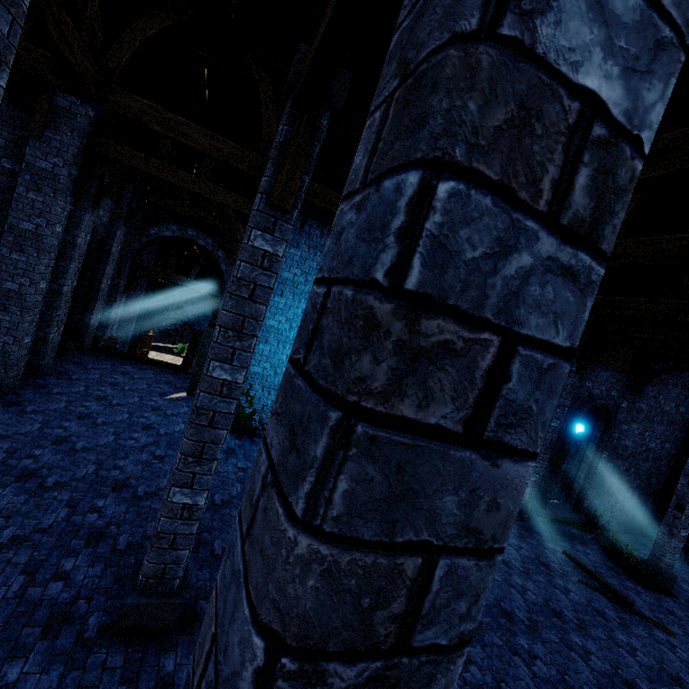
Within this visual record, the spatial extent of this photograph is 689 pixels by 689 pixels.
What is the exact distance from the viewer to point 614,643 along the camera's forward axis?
7.33 meters

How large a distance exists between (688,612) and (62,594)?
47.6ft

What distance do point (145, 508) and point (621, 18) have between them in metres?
8.30

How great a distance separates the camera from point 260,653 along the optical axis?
612mm

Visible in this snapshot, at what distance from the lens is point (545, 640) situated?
6779mm

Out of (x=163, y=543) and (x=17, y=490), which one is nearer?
(x=163, y=543)

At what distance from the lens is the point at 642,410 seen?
13287mm

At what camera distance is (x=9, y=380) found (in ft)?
30.1

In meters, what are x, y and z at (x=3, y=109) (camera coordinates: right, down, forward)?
(-7.82, -5.41, 8.37)

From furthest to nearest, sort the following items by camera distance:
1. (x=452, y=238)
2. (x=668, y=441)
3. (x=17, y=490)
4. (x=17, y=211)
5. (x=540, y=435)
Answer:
(x=668, y=441) > (x=17, y=211) > (x=17, y=490) > (x=540, y=435) > (x=452, y=238)

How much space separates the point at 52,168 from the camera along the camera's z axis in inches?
339

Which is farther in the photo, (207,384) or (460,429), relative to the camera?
(207,384)

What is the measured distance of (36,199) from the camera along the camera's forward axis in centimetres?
861

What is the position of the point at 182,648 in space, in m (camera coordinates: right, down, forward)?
(-2.02, 3.80, 4.54)

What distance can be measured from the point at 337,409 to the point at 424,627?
461 millimetres

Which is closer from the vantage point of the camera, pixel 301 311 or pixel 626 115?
pixel 626 115

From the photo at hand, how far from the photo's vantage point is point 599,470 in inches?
511

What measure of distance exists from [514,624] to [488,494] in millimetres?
8656

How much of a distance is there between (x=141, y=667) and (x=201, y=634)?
15.8 ft

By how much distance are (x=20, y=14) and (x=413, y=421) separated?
17.9 feet

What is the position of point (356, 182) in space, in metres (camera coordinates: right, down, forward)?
(0.03, -0.36, 0.80)

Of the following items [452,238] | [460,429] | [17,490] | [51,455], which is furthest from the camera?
[51,455]

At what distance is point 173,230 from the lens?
17406mm
